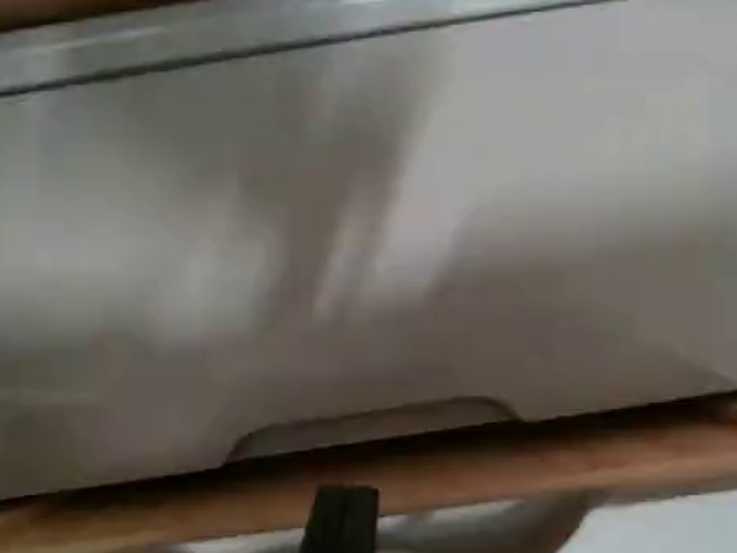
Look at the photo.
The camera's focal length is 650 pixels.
depth from camera for the spot at pixel x=221, y=485
(Unit: millimeters) Number only.
232

Based on this photo, what's the distance between the spot at pixel x=179, y=330 and the spot at pixel x=385, y=149? (Unit: millimeters) Number only.
97

what depth is the spot at pixel x=179, y=330 at
(Unit: millimeters) Number only.
228

Work out how far the spot at pixel x=242, y=131 is from the camera's viewpoint. (Unit: millimeters) Number only.
232

How far back from the lens is the spot at pixel x=714, y=257? (Unit: millimeters) Number only.
227

Guess how far the spot at pixel x=385, y=149 is from the lens. (Unit: millimeters) Number only.
231

Can you measure the spot at pixel x=714, y=257 to the spot at pixel x=242, y=131? (Unit: millimeters) Number only.
175

Estimate depth: the spot at pixel x=33, y=204. (Unit: millimeters) Number only.
231

